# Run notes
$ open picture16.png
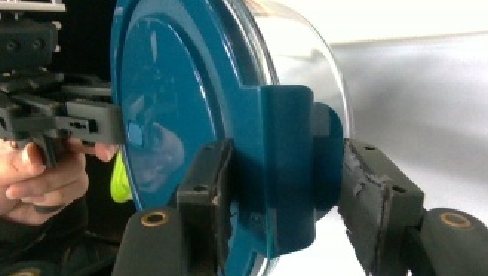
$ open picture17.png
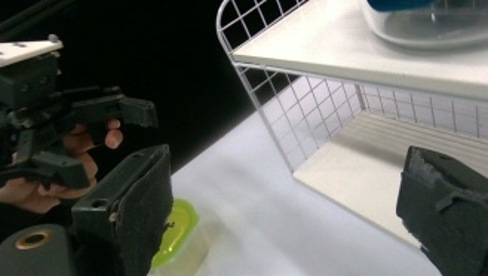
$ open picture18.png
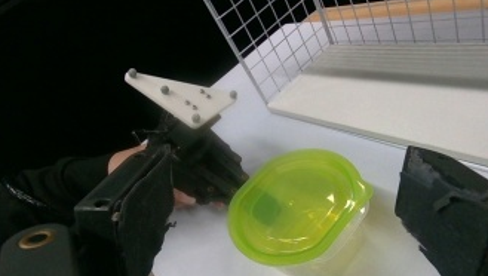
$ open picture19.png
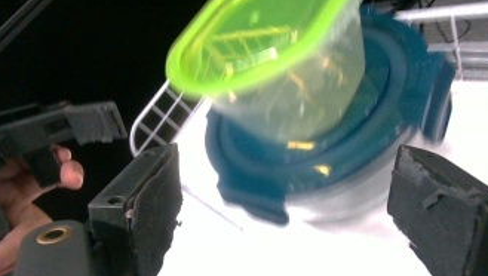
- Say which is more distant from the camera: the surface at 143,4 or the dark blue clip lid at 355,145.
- I think the surface at 143,4.
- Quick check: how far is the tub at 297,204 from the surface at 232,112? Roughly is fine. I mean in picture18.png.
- Around 0.31 metres.
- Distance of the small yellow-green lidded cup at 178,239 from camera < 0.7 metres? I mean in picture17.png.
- Yes.
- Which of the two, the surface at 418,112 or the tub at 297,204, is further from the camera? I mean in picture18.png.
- My answer is the surface at 418,112.
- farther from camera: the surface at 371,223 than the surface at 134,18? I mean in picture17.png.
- No.
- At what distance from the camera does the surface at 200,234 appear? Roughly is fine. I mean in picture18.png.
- The depth is 0.35 metres.
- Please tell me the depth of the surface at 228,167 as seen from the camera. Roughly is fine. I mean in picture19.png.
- I'd estimate 0.20 metres.
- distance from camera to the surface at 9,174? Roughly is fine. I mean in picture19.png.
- Depth: 0.22 metres.
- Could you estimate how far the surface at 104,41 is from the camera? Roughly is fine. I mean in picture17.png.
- The surface at 104,41 sits about 1.04 metres away.
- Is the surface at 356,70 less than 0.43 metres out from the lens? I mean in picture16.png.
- Yes.
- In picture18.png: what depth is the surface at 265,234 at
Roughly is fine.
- 0.23 metres.
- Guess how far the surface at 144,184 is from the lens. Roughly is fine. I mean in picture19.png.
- Estimated at 0.08 metres.
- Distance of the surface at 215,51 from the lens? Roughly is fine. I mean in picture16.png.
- About 0.10 metres.
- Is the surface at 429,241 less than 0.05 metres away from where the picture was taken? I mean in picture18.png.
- No.
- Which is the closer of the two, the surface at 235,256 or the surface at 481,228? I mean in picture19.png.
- Going with the surface at 481,228.
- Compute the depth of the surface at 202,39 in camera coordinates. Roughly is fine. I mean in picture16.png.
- The surface at 202,39 sits about 0.11 metres away.
